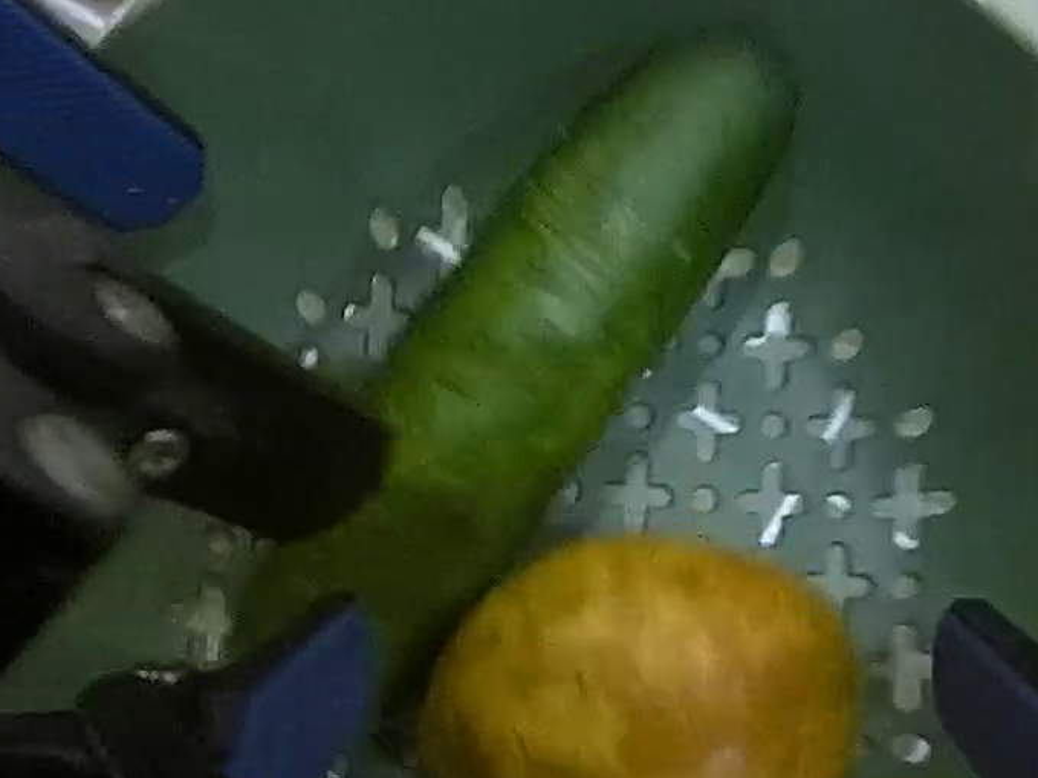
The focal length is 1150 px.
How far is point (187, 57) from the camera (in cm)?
16.1
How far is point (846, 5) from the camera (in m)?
0.175
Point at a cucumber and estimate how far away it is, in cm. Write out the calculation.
Pixel: (515, 367)
Edges: (427, 301), (606, 426)
Apparent size = √((606 − 427)² + (426 − 301)²) = 218 px
Real size ≈ 3.5 cm
Distance = focal length × real size / apparent size = 1150 × 3.5 / 218 = 18.5 cm
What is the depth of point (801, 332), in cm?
22.5
